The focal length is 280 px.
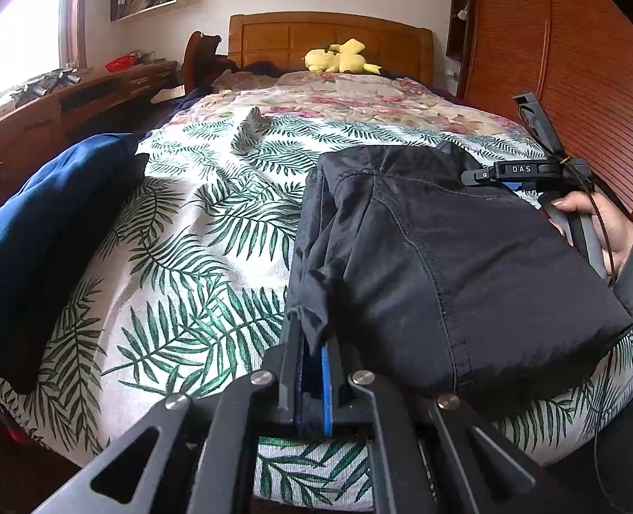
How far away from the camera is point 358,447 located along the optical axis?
12.0 centimetres

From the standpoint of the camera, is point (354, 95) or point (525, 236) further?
point (354, 95)

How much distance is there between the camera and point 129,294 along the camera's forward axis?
182 millimetres

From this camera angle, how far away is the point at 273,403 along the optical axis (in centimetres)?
7.0

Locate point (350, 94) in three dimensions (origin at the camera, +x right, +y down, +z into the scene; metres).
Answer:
(0.167, -0.799, 1.170)

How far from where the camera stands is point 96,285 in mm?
189

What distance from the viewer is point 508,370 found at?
0.099m

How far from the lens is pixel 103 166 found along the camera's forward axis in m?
0.235

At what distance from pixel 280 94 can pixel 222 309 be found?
1100mm

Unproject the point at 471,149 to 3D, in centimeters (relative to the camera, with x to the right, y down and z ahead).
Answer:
(40.7, -27.9, 59.3)

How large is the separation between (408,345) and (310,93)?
4.072 feet

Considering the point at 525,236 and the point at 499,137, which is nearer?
the point at 525,236

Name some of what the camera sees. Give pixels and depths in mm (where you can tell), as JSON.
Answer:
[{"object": "leaf-print bedspread", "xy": [207, 234], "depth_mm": 251}, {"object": "wooden desk", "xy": [47, 104]}, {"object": "folded dark blue garment", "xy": [32, 234]}, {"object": "black garment", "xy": [438, 250], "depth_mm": 151}, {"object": "yellow plush toy", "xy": [341, 60], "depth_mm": 1373}, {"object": "wooden wardrobe", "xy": [583, 67]}]

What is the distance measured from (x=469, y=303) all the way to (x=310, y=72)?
5.439 ft

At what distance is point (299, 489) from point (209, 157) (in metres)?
0.448

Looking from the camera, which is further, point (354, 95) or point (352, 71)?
point (352, 71)

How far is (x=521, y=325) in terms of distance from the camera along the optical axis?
0.369 ft

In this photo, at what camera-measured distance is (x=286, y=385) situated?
2.95 inches
